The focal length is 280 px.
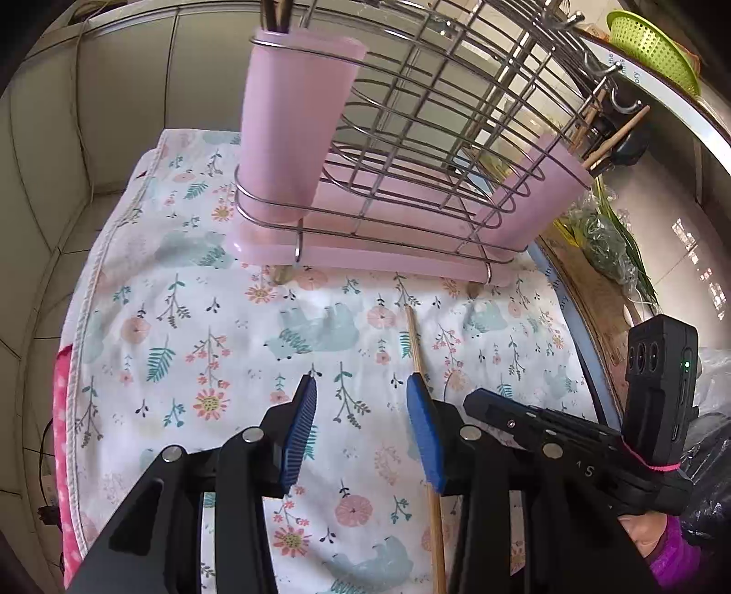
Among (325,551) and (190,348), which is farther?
(190,348)

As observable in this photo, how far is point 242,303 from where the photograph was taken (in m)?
0.183

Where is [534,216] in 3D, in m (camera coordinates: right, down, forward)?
(0.148, -0.082, 0.201)

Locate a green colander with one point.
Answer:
[654,46]

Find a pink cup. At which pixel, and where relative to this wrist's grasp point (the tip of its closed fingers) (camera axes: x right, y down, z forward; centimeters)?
(292, 122), offset (-3.6, -13.1, -1.3)

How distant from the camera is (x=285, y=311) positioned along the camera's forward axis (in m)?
0.193

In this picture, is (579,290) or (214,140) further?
(579,290)

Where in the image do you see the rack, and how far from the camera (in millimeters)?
(433, 115), 874 millimeters

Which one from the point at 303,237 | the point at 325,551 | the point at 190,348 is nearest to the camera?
the point at 325,551

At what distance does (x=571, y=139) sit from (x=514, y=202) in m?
0.098

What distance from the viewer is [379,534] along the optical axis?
0.130 metres

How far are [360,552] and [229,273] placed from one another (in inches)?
8.19

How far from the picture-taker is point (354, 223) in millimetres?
203

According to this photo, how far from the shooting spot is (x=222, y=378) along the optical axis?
15.5 cm

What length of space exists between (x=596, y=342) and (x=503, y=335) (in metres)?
0.204

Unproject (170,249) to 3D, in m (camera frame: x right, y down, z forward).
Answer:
(-0.148, -0.047, 0.175)

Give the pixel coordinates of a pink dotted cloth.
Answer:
(62, 433)

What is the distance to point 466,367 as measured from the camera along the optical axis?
223mm

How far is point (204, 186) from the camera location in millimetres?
221

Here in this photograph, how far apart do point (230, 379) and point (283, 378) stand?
3.4 centimetres

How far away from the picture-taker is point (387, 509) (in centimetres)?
14.1
